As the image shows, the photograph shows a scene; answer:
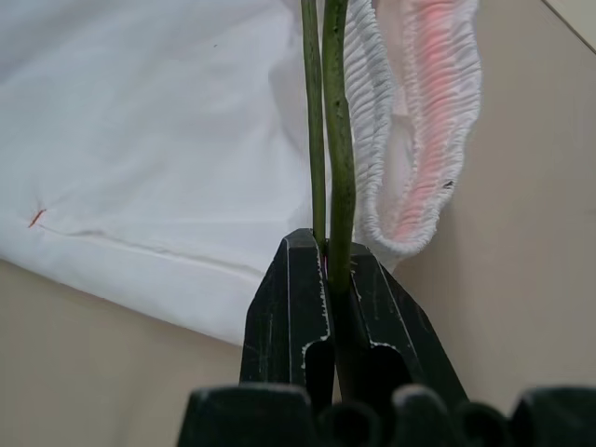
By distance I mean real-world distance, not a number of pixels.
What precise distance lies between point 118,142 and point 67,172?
3.3 centimetres

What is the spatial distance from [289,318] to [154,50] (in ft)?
0.741

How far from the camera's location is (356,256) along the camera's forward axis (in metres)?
0.074

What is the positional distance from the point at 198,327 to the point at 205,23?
185mm

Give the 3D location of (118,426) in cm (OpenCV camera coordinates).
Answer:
(-7.9, 9.3, 16.4)

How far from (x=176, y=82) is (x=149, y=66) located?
21 mm

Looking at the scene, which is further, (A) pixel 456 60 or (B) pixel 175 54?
(B) pixel 175 54

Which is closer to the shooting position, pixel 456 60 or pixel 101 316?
pixel 456 60

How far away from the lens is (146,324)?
178 millimetres

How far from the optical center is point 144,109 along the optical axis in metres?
0.217

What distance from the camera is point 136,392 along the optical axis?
16.8 cm

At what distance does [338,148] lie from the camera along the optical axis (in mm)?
65

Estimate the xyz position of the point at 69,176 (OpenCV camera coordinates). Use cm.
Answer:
(-12.5, -2.5, 20.4)

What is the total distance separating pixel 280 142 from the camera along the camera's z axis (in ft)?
0.687

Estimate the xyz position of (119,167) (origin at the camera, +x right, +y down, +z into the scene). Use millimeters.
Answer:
(-98, -31, 206)

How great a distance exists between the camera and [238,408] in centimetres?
4.6

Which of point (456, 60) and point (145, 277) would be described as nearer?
point (456, 60)

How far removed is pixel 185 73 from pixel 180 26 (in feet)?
0.115

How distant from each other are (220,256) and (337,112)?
0.136m

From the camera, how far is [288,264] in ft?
0.230

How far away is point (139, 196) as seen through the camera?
20.0cm
